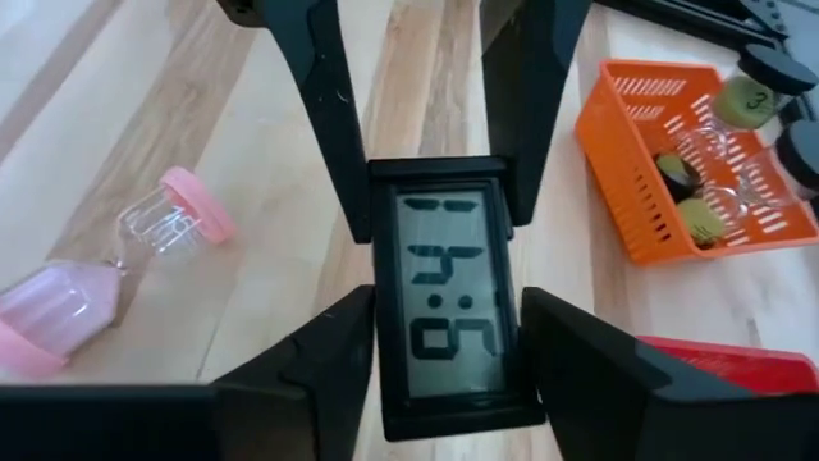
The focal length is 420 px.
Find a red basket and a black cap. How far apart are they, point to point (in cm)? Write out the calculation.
Red basket: pixel (772, 372), depth ≈ 22.6 cm
Black cap: pixel (797, 142), depth ≈ 22.4 cm
Difference in the image plane ≈ 12.6 cm
Depth difference = 22.6 - 22.4 = 0.2 cm
Total distance = √(difference in the image plane² + depth difference²) = √(12.6² + 0.2²) = 12.6 cm
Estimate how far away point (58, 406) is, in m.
0.035
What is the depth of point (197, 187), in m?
0.196
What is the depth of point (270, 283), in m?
0.227
